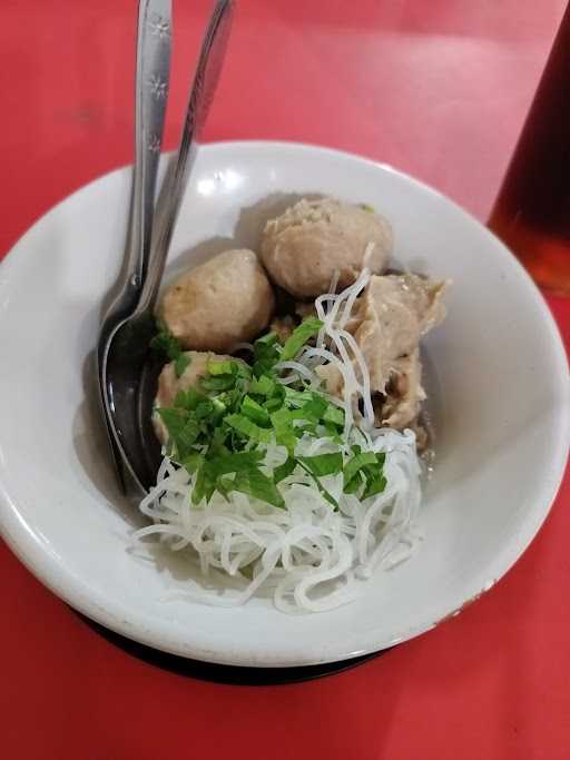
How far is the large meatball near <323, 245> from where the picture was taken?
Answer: 0.355 m.
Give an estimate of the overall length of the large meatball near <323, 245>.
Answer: 0.045 m.
